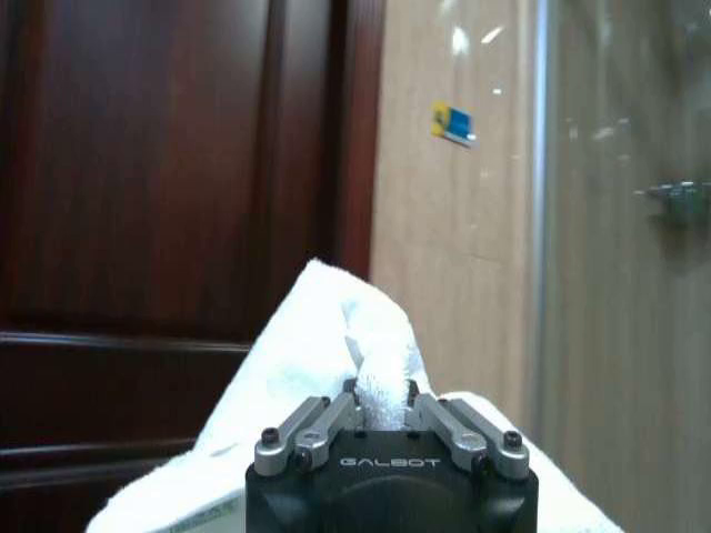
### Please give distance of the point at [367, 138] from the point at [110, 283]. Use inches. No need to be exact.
~21 in

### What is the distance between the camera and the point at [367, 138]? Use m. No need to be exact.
Its depth is about 0.77 m.

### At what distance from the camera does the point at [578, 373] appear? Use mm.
It's about 1048 mm away.

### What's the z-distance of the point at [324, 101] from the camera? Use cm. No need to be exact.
Roughly 84 cm.

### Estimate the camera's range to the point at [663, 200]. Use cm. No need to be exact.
131 cm from the camera.

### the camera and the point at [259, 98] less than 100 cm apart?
Yes

